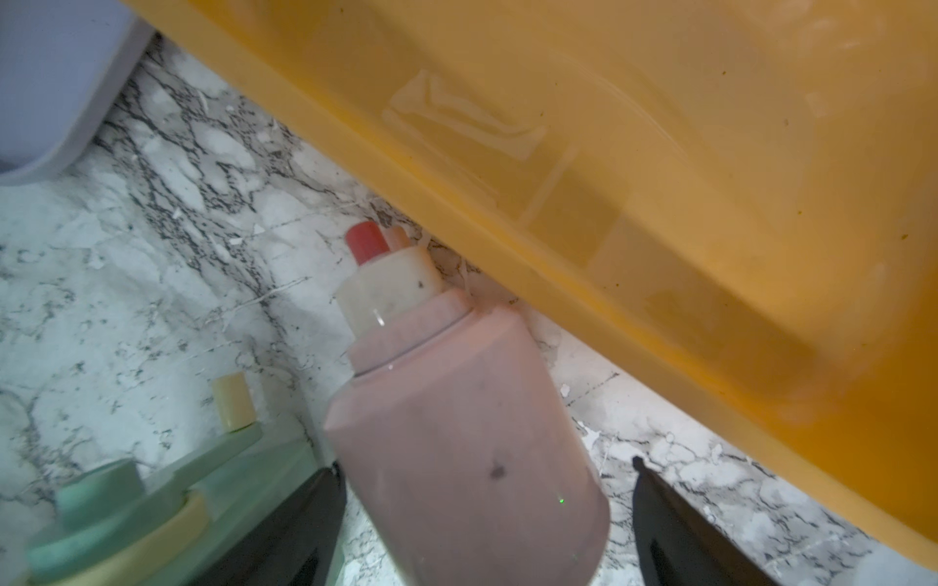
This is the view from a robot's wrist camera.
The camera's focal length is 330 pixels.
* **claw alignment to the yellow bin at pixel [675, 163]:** 3 in to the right; 3 in up
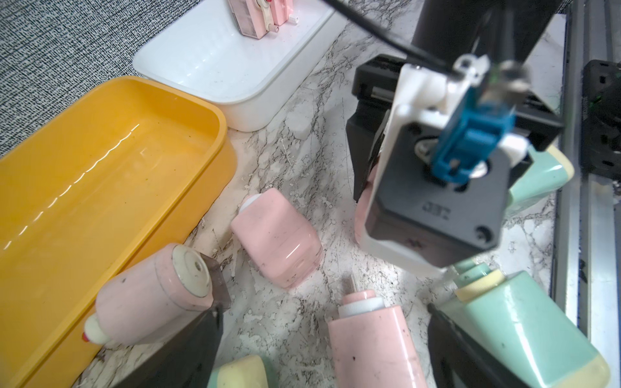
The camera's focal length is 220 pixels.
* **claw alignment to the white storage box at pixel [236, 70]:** 6 in to the left; 4 in up
